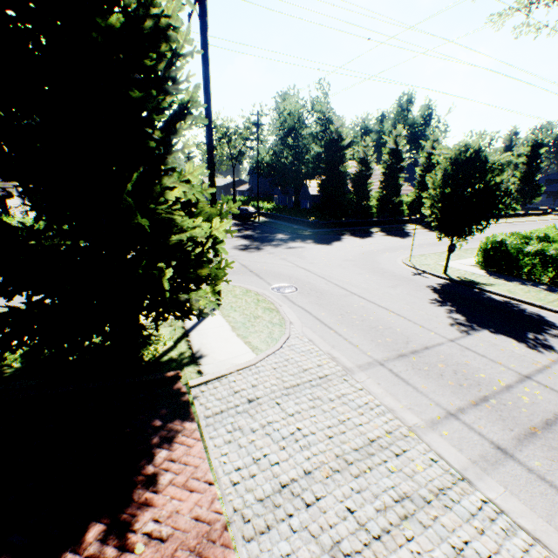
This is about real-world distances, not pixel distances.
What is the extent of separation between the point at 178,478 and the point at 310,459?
1.97m

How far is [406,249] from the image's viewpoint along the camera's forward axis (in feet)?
65.8

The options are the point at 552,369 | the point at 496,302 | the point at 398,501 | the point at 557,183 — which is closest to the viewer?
the point at 398,501

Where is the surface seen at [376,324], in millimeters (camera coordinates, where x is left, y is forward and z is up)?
(-3065, 8797, -1443)

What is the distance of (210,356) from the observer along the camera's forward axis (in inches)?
271

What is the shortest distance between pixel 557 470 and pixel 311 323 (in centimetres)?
579

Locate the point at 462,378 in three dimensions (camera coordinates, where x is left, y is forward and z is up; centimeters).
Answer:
(-416, 632, -226)

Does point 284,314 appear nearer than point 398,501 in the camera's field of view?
No

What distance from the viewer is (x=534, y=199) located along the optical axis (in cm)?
6338

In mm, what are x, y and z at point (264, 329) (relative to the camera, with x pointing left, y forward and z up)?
(424, 8227, -1478)

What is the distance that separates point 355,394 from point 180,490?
3545 millimetres

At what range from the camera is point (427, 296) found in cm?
1132

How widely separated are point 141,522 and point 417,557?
3273mm

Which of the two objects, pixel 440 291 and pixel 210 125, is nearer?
pixel 210 125

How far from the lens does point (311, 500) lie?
379 cm

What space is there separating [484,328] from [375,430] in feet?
20.2

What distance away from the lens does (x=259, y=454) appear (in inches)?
175

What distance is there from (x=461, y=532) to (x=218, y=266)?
5.96 meters

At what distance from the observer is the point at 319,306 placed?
10.1 m

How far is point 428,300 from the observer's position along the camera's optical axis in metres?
10.9

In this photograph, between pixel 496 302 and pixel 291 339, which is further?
pixel 496 302

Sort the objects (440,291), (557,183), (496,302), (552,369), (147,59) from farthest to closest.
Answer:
(557,183), (440,291), (496,302), (552,369), (147,59)

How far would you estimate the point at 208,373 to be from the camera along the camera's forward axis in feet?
20.5
